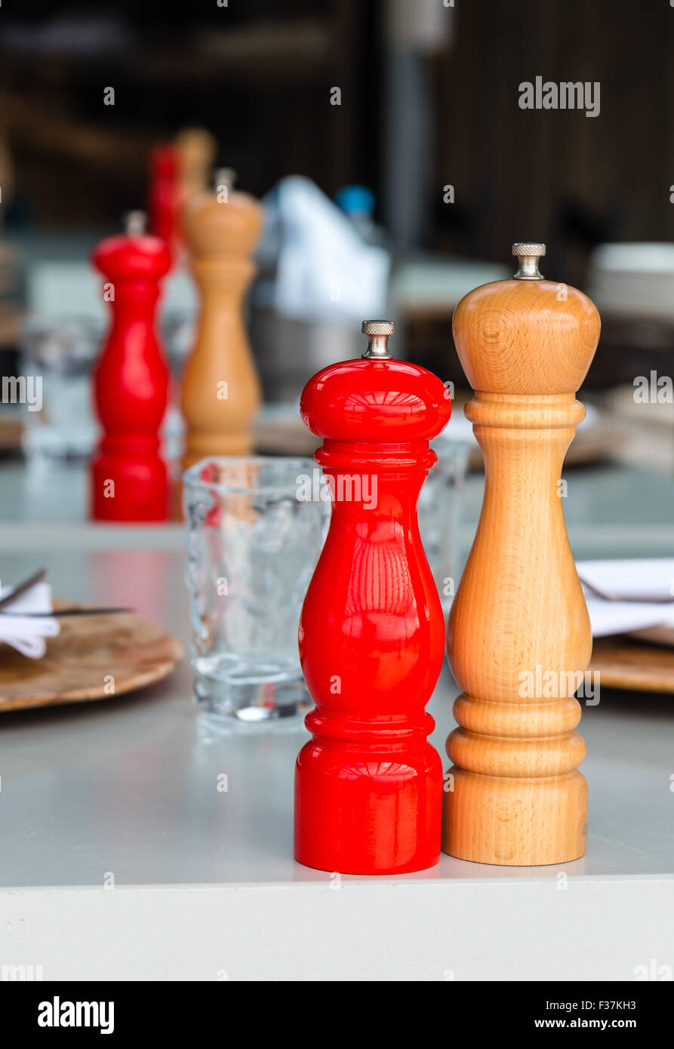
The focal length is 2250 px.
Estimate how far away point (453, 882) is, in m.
0.753
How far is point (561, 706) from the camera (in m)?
0.772
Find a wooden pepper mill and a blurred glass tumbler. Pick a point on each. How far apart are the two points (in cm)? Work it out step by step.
Wooden pepper mill: pixel (518, 579), depth ≈ 77.5 cm
Blurred glass tumbler: pixel (250, 582), depth ≈ 95.8 cm
Gap across the image ≈ 10.0 cm
Depth gap = 95.8 - 77.5 = 18.3 cm
Total distance = √(gap across the image² + depth gap²) = √(10.0² + 18.3²) = 20.9 cm
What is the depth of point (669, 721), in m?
0.953
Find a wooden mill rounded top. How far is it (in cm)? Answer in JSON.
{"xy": [526, 333], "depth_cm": 75.4}
